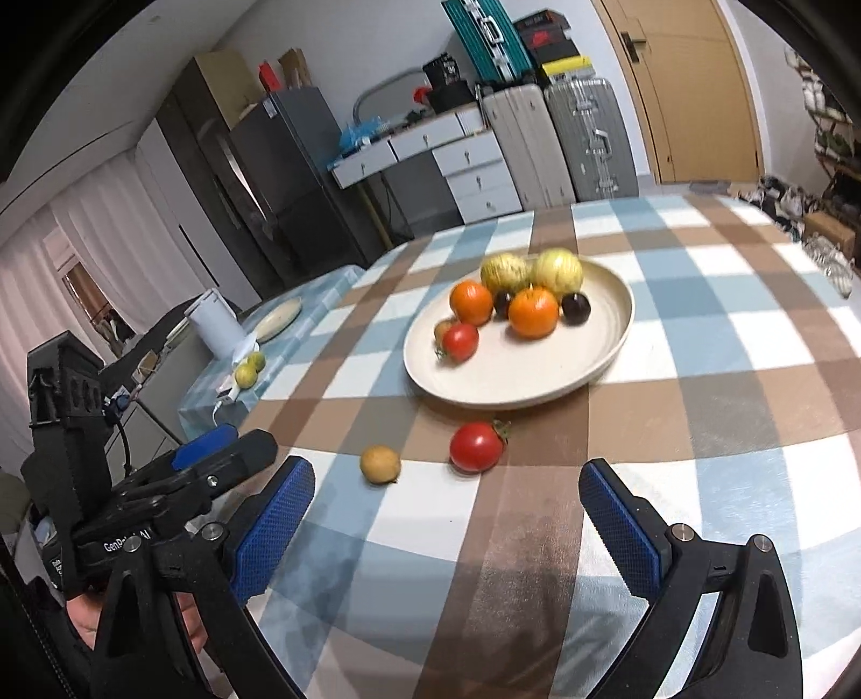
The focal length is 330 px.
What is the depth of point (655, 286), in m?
0.259
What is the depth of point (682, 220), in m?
0.324
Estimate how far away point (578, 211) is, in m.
0.449
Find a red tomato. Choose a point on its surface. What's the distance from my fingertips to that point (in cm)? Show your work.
Where the fingertips would meet: at (448, 463), depth ≈ 12.9 cm
Red tomato: at (461, 338), depth ≈ 26.9 cm
Forward = object depth − fingertip depth = 26.9 − 12.9 = 14.0 cm
Right of the fingertips ≈ 1.2 cm
Down from the fingertips ≈ -6.4 cm
Distance = √(forward² + right² + down²) = √(14.0² + 1.2² + (-6.4)²) = 15.4 cm
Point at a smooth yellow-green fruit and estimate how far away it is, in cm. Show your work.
Pixel: (378, 462)
Edge pixels: (359, 464), (401, 464)
Size in pixels = 401 − 359 = 42 px
Real size ≈ 2.8 cm
Depth = focal length × real size / size in pixels = 330 × 2.8 / 42 = 22.0 cm
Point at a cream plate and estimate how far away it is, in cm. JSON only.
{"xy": [285, 314], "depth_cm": 88.5}
